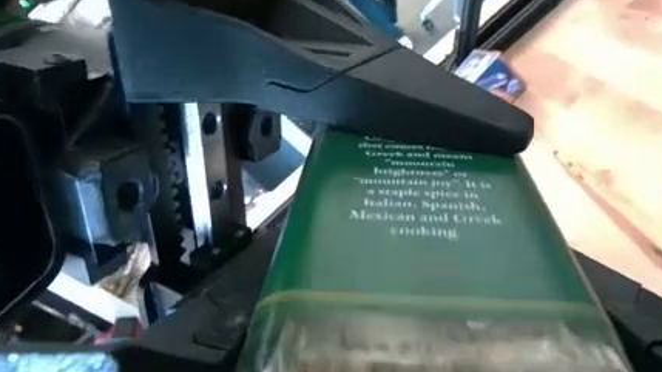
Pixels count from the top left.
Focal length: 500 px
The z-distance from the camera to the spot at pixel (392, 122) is 0.09 metres.
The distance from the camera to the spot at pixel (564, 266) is 0.07 metres.
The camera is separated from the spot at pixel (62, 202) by 0.12 metres.
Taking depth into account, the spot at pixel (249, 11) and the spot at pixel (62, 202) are 0.06 metres apart.
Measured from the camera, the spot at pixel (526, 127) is 0.09 metres away.
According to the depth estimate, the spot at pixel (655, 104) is 0.42 metres from the camera.
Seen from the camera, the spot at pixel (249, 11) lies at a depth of 0.11 metres.
